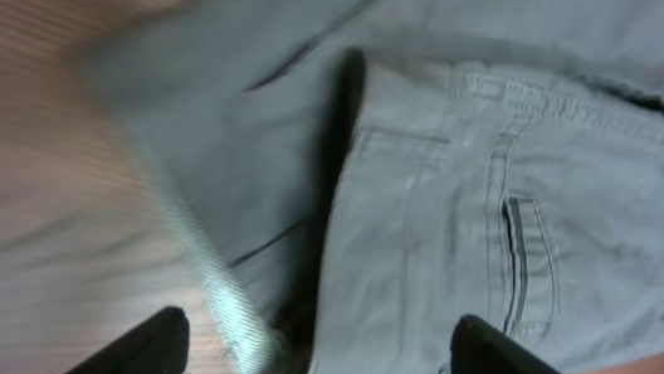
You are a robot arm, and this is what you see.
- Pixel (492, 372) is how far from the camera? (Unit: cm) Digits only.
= 7.5
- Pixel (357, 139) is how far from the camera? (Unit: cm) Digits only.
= 19.5
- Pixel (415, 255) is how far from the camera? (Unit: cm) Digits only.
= 22.4
